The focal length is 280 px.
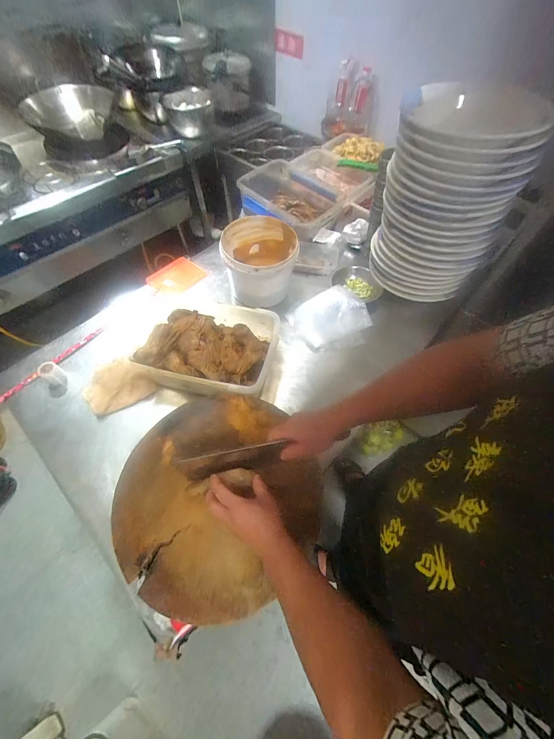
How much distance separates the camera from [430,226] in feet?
2.146

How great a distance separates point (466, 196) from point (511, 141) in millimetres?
97

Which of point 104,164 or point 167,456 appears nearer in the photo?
point 167,456

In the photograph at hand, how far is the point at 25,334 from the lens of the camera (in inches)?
60.25

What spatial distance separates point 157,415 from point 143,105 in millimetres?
1623

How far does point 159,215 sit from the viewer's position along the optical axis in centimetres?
153.1

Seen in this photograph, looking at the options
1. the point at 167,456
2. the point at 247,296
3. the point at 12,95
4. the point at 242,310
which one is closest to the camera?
the point at 167,456

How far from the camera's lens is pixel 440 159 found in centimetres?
55.1

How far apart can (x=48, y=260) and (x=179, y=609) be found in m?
1.497

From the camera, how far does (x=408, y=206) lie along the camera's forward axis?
0.655 m

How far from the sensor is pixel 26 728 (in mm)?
884

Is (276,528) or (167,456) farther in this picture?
(167,456)

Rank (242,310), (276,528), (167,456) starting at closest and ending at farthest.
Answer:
(276,528) < (167,456) < (242,310)

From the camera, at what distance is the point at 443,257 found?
70.3 centimetres

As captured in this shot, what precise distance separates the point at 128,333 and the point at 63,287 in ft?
3.267

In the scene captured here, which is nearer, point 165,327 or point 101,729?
point 165,327

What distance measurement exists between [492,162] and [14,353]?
6.559 feet

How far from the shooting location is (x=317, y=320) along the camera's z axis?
844 millimetres

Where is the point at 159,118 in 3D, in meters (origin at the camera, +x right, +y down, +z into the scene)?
(-0.600, -1.278, 1.445)

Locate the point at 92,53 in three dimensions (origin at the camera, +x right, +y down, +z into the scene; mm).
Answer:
(-874, -1499, 1345)

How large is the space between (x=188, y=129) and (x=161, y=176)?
14.81 inches

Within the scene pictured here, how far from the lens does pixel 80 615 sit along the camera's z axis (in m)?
1.026

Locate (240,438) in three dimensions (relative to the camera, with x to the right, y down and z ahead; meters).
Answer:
(-0.079, 0.151, 0.618)
